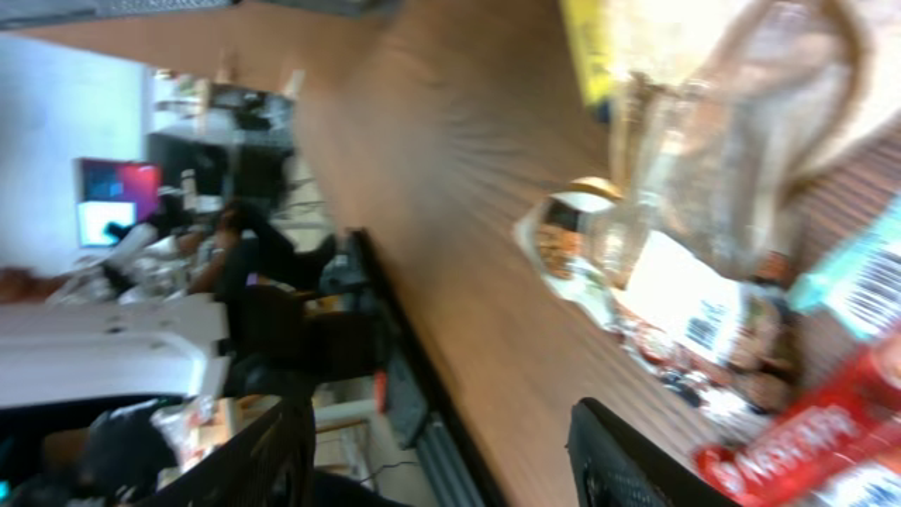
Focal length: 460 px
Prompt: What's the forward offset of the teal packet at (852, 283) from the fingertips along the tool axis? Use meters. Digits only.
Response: 0.062

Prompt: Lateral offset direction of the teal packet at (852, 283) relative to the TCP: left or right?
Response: right

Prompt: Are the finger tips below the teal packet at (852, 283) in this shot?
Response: yes

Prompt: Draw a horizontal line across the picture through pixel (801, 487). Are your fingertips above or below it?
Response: above

